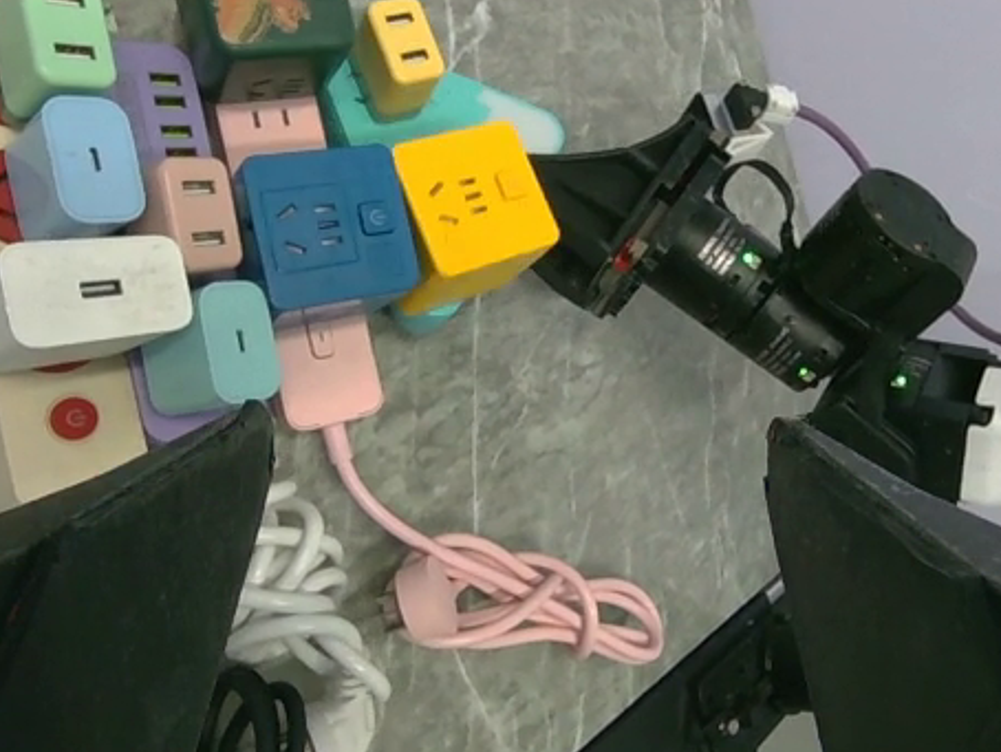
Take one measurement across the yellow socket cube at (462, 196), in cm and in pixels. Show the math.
Actual span ≈ 7.1 cm
Edges: (449, 134), (484, 291)
Span in pixels = √((484 − 449)² + (291 − 134)²) = 161 px
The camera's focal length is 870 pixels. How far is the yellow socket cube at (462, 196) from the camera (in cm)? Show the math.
Depth = focal length × actual span ÷ span in pixels = 870 × 7.1 ÷ 161 = 38.4 cm
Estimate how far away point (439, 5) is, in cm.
51.0
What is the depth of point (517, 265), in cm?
39.3
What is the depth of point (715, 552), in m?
0.608
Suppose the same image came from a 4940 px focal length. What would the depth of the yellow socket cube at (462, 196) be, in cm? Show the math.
Depth = focal length × actual span ÷ span in pixels = 4940 × 7.1 ÷ 161 = 217.9 cm
